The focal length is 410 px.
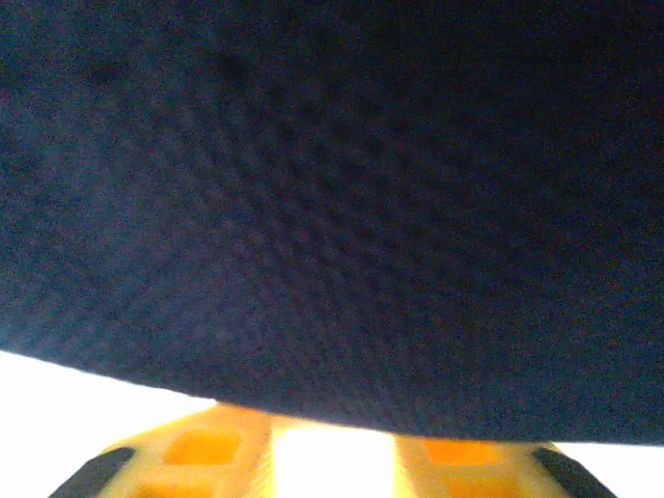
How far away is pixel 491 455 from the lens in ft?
0.217

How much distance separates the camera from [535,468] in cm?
5.9

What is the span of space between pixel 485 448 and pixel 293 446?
1.76 inches

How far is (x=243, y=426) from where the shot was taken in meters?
0.072

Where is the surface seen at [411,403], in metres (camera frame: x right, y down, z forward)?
(0.012, 0.023, 0.061)

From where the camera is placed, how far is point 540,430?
2.38 inches

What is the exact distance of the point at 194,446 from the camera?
0.071m

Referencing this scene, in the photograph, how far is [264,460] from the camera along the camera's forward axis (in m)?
0.067

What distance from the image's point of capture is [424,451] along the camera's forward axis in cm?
6.4

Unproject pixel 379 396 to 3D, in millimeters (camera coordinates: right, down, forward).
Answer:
(7, 22, 61)

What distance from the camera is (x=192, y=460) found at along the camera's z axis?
71mm

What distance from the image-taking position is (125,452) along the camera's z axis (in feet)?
0.207

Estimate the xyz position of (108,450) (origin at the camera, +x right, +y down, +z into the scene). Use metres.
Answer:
(-0.036, 0.032, 0.064)
